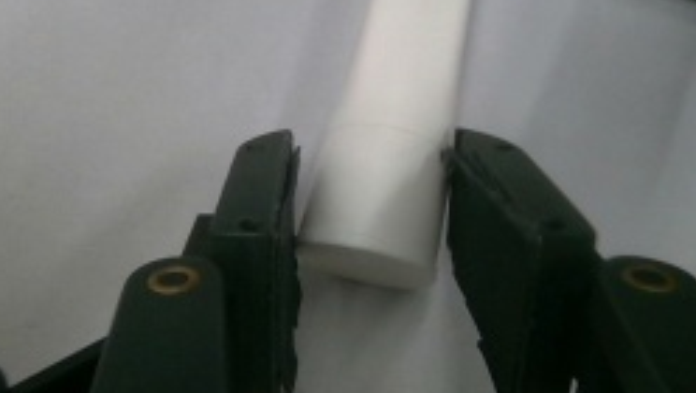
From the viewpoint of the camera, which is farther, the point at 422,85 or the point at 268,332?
the point at 422,85

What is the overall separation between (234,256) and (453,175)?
0.120 feet

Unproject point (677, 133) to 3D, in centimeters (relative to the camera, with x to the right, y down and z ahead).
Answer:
(6.8, -1.3, 13.0)

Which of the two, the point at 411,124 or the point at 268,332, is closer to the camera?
the point at 268,332

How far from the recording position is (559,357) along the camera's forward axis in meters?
0.074

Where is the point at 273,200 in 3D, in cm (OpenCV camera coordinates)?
(-0.9, 0.0, 7.5)

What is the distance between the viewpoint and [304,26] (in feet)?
0.429

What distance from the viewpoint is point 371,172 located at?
0.094 metres

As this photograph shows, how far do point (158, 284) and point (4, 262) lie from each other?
0.064m

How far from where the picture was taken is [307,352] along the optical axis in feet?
0.366

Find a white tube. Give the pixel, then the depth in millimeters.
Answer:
(416, 32), 109 millimeters

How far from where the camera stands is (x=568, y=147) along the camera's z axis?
12.7 cm

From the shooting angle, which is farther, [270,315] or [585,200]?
[585,200]

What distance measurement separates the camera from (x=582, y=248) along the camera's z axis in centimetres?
7.0

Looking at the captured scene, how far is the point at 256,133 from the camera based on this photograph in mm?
123

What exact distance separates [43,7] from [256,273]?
0.095 metres

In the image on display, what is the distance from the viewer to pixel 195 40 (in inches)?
5.02

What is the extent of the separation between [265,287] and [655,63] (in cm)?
10.8
